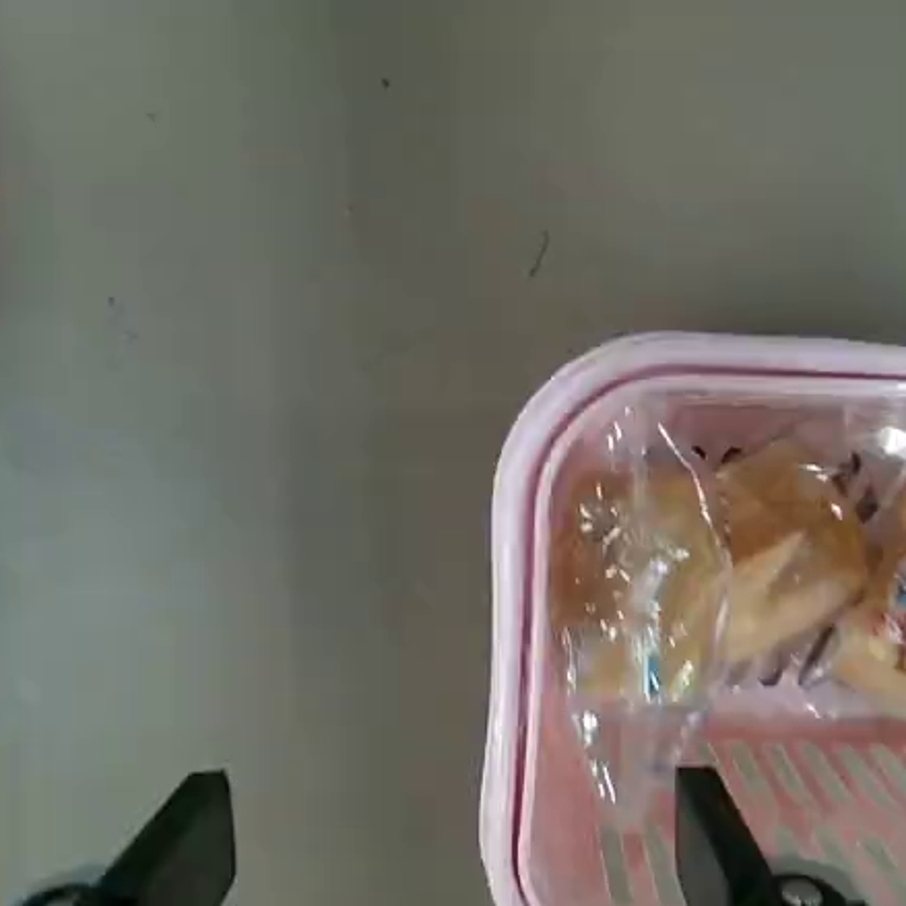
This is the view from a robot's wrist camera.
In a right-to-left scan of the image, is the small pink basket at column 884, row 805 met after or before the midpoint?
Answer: before
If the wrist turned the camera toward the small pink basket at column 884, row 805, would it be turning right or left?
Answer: right
